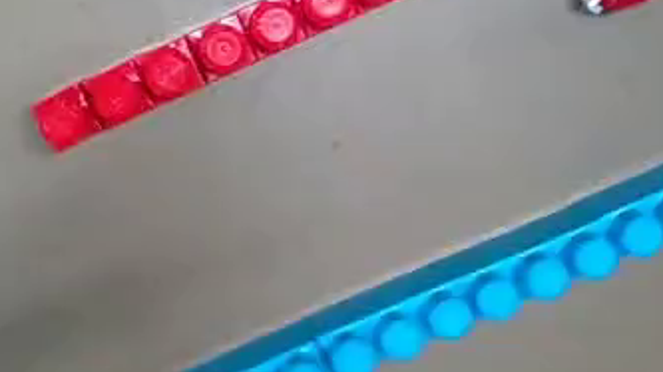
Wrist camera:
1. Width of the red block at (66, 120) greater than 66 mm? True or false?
False.
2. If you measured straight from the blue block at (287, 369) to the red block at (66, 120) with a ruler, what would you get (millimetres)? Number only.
195
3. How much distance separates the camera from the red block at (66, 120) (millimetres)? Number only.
424
